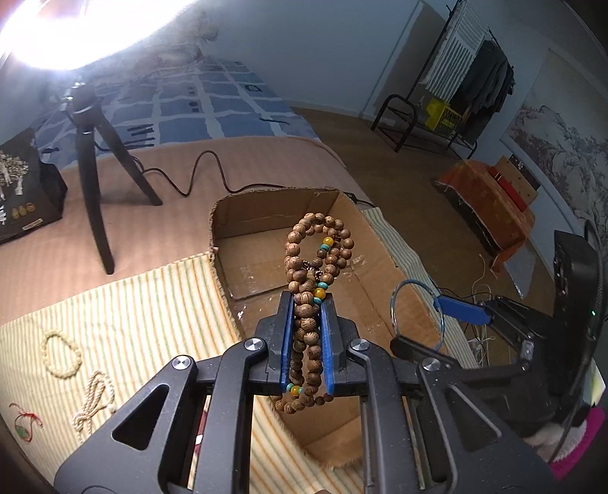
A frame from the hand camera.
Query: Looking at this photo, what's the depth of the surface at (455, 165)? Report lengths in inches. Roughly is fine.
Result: Approximately 47 in
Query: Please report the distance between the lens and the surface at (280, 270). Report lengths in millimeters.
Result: Approximately 254 mm
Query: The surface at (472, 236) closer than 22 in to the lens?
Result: No
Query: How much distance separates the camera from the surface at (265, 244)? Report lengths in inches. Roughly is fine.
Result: Approximately 11 in
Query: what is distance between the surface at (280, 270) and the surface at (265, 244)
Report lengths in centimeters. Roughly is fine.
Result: Approximately 4 cm
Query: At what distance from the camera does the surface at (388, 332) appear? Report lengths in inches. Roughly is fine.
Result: Approximately 10 in
